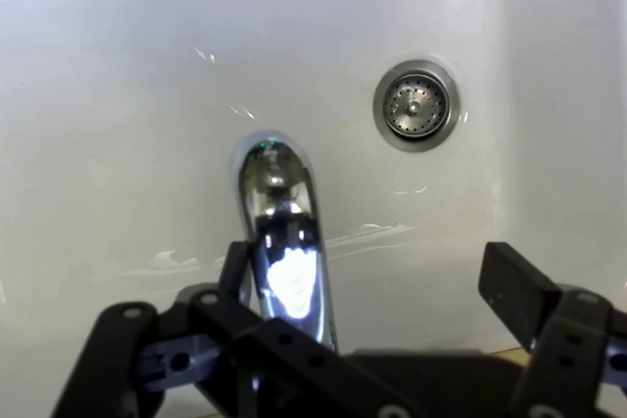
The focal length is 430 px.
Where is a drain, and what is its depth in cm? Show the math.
Position in the image: (414, 103)
Edge pixels: (416, 60), (416, 151)
Apparent size = 151 − 60 = 91 px
True size ≈ 10.8 cm
Distance from the camera = focal length × true size ÷ apparent size = 430 × 10.8 ÷ 91 = 51.0 cm
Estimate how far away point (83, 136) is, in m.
0.478
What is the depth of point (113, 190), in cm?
48.9
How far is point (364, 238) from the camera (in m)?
0.529
